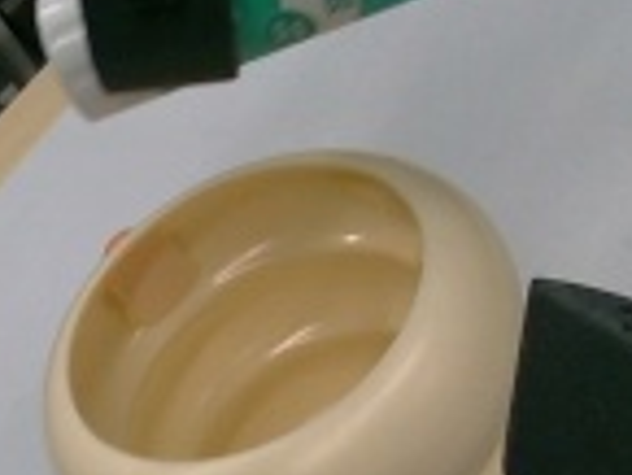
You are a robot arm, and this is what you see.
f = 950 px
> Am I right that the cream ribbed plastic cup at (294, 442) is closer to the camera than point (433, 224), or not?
yes
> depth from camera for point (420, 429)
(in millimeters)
The camera is 165 millimeters from point (420, 429).
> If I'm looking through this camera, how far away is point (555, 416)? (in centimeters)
That's 10.0 centimeters.
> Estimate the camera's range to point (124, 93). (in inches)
Point (124, 93) sits about 6.4 inches away.
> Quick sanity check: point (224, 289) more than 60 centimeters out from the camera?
no
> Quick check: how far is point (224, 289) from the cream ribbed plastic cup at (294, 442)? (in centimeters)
Straight line: 8.0 centimeters.
